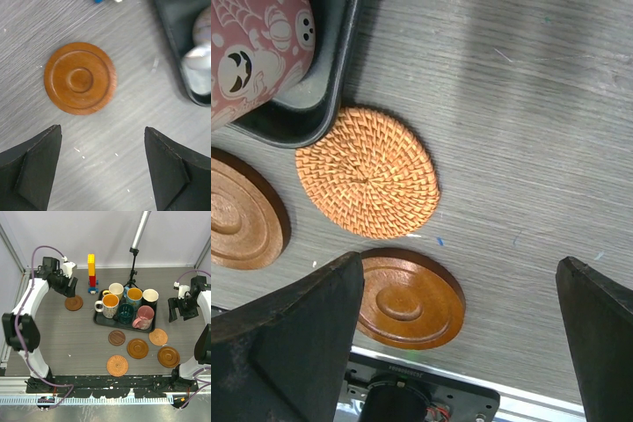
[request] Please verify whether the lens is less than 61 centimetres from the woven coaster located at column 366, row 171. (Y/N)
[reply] Y.
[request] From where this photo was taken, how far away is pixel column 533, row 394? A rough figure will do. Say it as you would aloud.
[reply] Thirty-six centimetres.
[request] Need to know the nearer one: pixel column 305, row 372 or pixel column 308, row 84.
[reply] Pixel column 305, row 372.
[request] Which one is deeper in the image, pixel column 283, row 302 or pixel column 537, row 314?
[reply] Pixel column 537, row 314.
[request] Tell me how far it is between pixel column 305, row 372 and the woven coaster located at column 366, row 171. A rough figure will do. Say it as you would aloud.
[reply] Seventeen centimetres.
